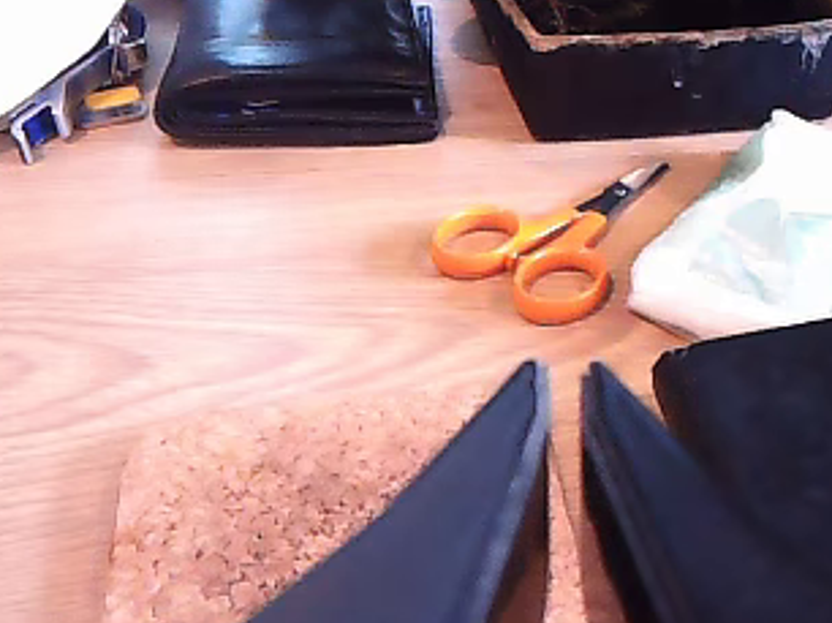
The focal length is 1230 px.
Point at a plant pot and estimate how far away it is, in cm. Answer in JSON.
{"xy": [697, 80], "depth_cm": 42.1}
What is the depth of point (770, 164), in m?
0.38
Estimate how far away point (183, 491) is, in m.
0.28
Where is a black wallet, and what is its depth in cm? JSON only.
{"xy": [303, 50], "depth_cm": 42.1}
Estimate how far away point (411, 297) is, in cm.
34.8
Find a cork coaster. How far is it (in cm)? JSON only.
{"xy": [237, 499], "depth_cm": 27.5}
